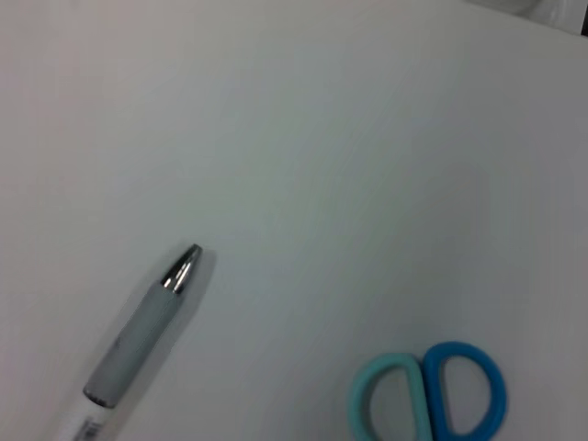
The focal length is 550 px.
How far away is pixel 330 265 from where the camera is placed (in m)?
0.19

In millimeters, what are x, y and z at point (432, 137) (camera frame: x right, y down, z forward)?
(46, -30, 195)

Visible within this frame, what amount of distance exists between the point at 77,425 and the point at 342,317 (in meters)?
0.09

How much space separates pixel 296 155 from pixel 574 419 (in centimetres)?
13.1

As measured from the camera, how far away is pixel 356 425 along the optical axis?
0.599 ft

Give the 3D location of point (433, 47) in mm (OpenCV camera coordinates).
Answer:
(47, -62, 198)

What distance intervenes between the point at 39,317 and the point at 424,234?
0.13m

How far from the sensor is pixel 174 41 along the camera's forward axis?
19.2cm

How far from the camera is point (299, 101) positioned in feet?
0.63

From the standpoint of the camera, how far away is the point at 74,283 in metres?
0.18

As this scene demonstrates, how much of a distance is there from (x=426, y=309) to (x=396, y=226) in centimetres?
3.0

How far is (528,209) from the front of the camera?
19.6 centimetres

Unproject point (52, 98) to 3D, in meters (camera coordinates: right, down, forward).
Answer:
(-0.083, -0.041, 0.188)

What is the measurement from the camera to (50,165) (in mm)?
186

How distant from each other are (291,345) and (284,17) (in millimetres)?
113

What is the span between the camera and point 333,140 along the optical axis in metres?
0.19

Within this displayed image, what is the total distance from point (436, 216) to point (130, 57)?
0.388ft

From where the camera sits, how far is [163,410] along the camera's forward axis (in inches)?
7.19
